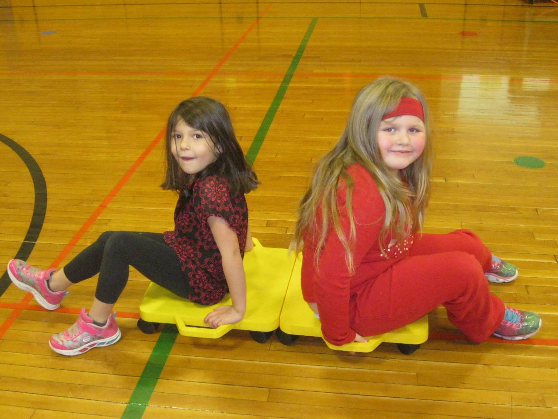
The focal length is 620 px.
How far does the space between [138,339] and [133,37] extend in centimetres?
464

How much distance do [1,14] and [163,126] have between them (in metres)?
4.64

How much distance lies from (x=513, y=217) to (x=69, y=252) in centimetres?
187

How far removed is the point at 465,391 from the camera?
5.74 feet

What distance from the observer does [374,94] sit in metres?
1.62

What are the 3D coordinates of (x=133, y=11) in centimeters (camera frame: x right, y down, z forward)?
(-169, -231, 725)

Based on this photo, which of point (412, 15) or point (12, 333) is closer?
point (12, 333)

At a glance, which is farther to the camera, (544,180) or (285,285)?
(544,180)

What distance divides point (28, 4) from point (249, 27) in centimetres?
335

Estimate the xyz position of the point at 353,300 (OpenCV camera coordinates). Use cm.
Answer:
(22, 26, 177)

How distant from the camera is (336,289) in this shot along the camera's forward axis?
1634 millimetres

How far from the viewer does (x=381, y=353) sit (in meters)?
1.91

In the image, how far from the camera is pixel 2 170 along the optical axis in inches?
129

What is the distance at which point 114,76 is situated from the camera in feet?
15.8

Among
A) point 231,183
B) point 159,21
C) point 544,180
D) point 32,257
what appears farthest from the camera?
point 159,21

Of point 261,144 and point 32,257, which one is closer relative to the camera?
point 32,257

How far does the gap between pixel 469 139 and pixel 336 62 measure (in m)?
1.80

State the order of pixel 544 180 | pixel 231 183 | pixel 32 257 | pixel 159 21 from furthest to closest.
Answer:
pixel 159 21
pixel 544 180
pixel 32 257
pixel 231 183

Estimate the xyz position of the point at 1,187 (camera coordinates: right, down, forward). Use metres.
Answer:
(-1.37, -0.11, 3.07)

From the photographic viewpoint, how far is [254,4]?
7360mm

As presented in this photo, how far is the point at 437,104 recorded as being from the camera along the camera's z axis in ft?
13.3

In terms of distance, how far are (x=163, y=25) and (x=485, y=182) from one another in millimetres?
4492

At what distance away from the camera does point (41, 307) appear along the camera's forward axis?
2.19 meters
